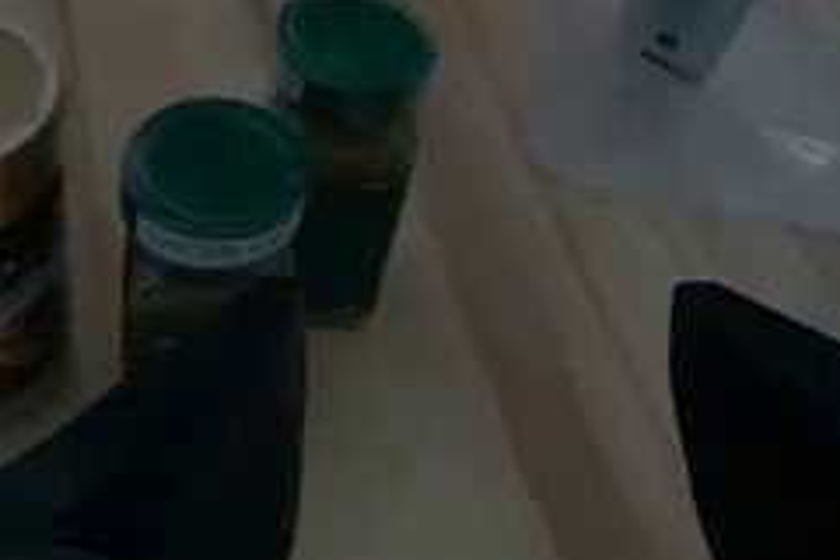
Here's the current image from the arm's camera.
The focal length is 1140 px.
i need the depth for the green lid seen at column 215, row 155 270 mm
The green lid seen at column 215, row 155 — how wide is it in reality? 41 mm
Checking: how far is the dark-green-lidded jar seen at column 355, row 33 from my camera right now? 312 mm
